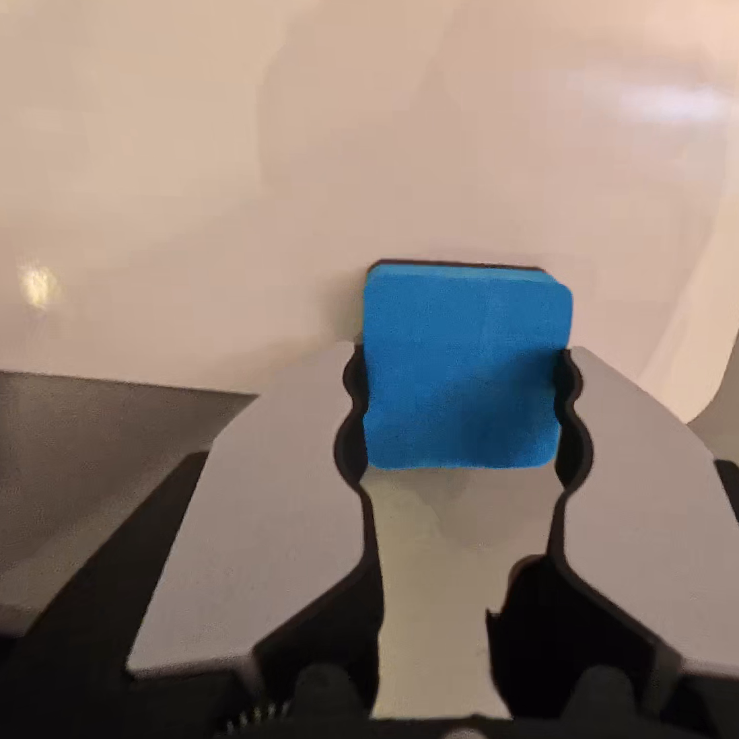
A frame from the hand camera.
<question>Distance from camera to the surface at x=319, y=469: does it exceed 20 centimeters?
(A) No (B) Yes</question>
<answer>A</answer>
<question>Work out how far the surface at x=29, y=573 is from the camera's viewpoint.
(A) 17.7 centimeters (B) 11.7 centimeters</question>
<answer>A</answer>
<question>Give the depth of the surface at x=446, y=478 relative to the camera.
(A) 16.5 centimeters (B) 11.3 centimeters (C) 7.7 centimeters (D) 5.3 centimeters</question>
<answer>A</answer>
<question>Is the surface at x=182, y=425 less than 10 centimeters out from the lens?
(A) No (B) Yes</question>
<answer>A</answer>
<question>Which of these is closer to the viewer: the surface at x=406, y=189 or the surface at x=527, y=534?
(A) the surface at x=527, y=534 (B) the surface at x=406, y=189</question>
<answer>B</answer>
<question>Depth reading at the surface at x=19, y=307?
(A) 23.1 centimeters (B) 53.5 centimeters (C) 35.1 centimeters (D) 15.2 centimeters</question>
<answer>D</answer>
